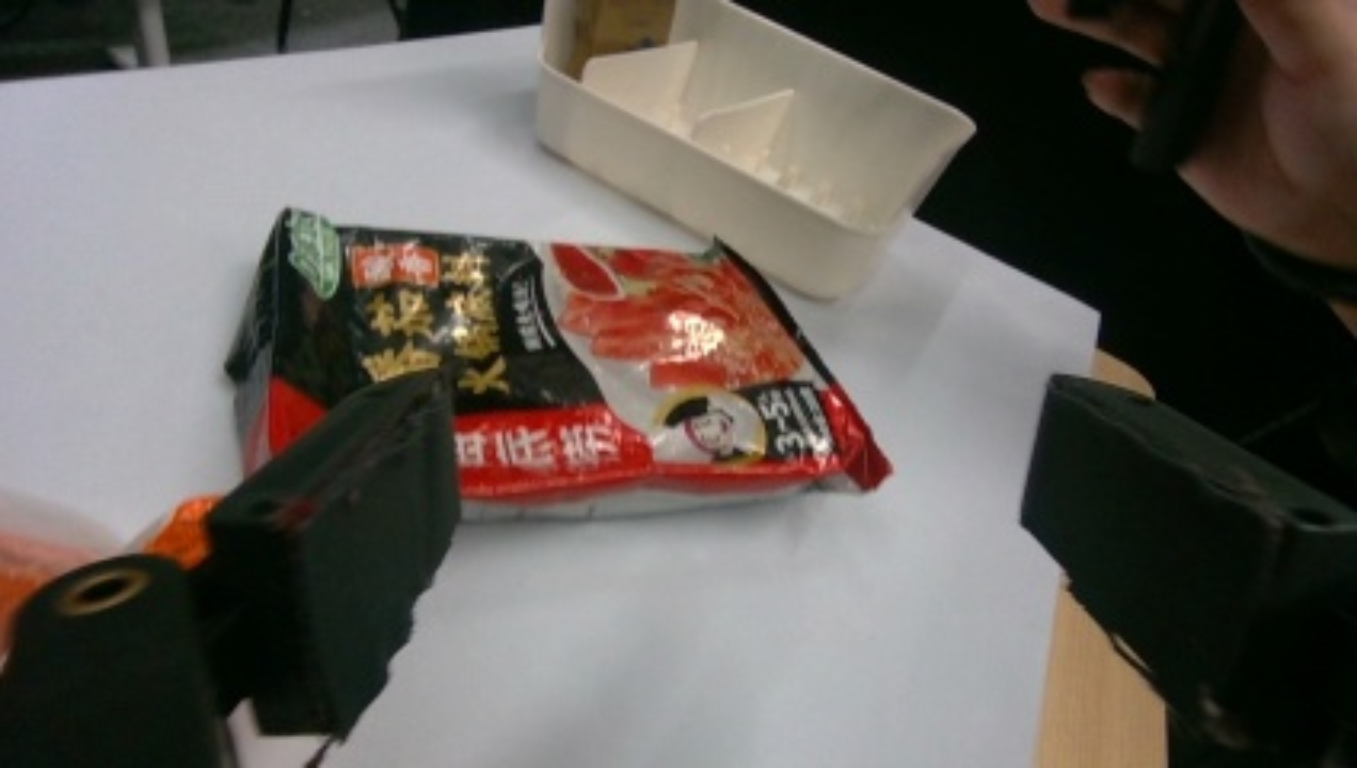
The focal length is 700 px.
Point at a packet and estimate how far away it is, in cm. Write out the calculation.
Position in the image: (561, 363)
Edge pixels: (232, 351), (848, 398)
Size in pixels = √((848 − 232)² + (398 − 351)²) = 618 px
Actual size ≈ 21.3 cm
Depth = focal length × actual size / size in pixels = 700 × 21.3 / 618 = 24.1 cm
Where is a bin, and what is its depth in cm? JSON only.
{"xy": [769, 206], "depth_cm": 35.7}
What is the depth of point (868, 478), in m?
0.240
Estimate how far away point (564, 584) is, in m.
0.211
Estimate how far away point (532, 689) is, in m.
0.185
